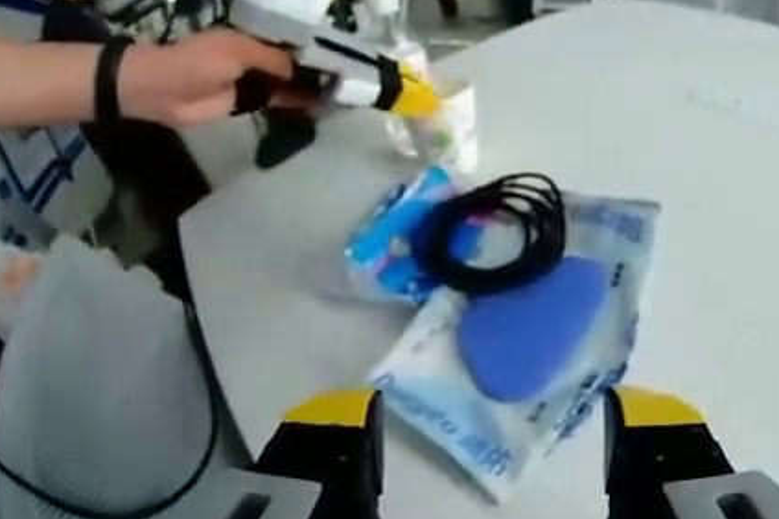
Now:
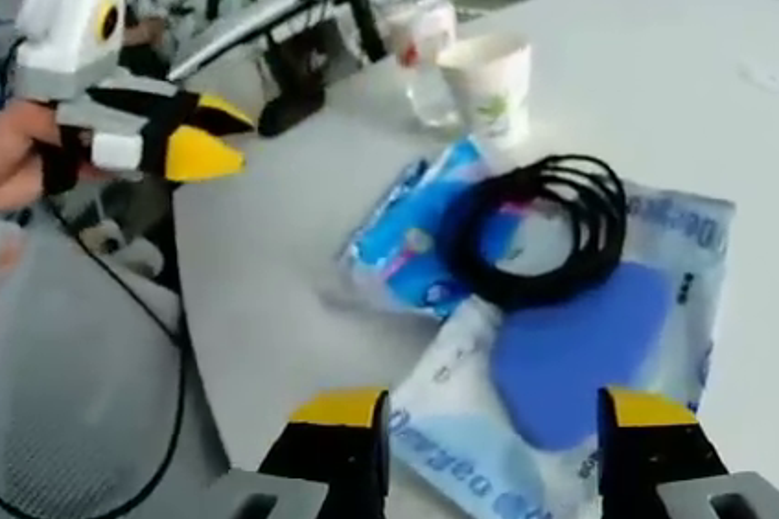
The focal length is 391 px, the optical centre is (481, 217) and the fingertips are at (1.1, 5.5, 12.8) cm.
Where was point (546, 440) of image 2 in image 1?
[502, 395]
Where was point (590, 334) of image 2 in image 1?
[538, 312]
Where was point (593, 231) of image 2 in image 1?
[540, 233]
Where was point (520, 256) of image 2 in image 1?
[482, 255]
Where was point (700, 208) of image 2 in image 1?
[630, 210]
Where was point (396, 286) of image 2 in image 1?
[382, 280]
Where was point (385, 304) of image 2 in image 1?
[373, 295]
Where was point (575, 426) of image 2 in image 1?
[526, 384]
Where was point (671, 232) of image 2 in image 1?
[605, 231]
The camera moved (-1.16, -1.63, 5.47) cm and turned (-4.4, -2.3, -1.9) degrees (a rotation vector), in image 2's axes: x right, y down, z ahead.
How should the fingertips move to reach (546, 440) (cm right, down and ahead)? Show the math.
In image 1: (502, 395)
Lens distortion: too large to triangulate
Depth by eye ≈ 14.8 cm
Right of the camera ≈ 2.8 cm
Down from the camera ≈ 9.7 cm
Offset = (right, down, depth) − fingertips = (2.8, 9.7, 14.8) − (1.1, 5.5, 12.8) = (1.7, 4.2, 2.0) cm
Would closing now pinch that exact spot? no
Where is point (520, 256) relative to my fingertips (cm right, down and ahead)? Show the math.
In image 1: (482, 255)
Lens distortion: small
Without the rotation = (482, 255) rotated by (4.4, 2.3, 1.9) degrees = (497, 225)
Parallax in y = 225 − 256 = -31 px
Pixels from centre = 225 − 217 = 8 px
Depth = (focal length × move down − pixels from centre × move ahead) / parallax = (391 × (-1.63) − 8 × 5.47) / (-31) = (-637.33 − 43.76) / (-31) = -681.09 / (-31) = 22.0 cm
Right of the camera = (x − centre x) × depth / focal length = (520 − 481) × 22.0 / 391 = 2.2 cm
Down from the camera = (y − centre y) × depth / focal length = (256 − 217) × 22.0 / 391 = 2.2 cm
Offset = (right, down, depth) − fingertips = (2.2, 2.2, 22.0) − (1.1, 5.5, 12.8) = (1.1, -3.3, 9.2) cm
Would closing now pinch that exact spot? no
